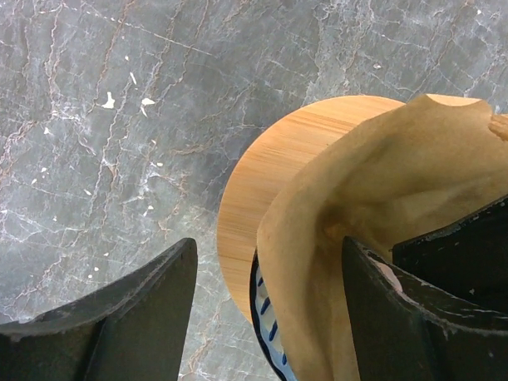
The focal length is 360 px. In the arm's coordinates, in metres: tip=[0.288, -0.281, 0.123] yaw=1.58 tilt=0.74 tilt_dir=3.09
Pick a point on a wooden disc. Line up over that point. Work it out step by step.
Wooden disc: pixel (304, 132)
Spot straight below the gripper: (260, 204)
Error right in the image ≈ 0.015 m
Error up in the image ≈ 0.046 m
Image right, in the arm's axes = (cos(yaw), sin(yaw)) = (cos(1.58), sin(1.58)) = (-0.009, 1.000)
Image up, in the arm's axes = (-sin(yaw), cos(yaw)) = (-1.000, -0.009)
Move = error right · image right + error up · image up = 0.015 · (-0.009, 1.000) + 0.046 · (-1.000, -0.009) = (-0.046, 0.015) m
Target = tip + move = (0.288, -0.281) + (-0.046, 0.015) = (0.242, -0.266) m
Distance to move = √((-0.046)² + 0.015²) = 0.048 m
Lined up before moving (within 0.02 m)? 0.048 ≥ 0.02, so no
